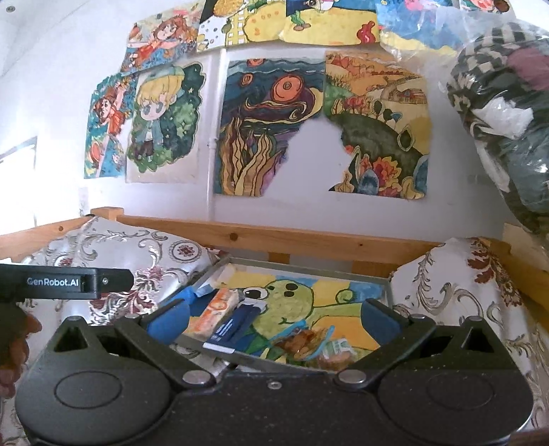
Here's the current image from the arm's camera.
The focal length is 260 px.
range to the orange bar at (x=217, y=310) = 40.7cm
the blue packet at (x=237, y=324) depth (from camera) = 38.0cm
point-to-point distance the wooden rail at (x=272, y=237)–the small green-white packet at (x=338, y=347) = 31.0cm
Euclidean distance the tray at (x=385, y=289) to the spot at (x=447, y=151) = 37.4cm
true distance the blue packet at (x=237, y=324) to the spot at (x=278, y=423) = 36.4cm
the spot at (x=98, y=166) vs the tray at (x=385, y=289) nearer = the tray at (x=385, y=289)
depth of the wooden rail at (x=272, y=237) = 58.3cm
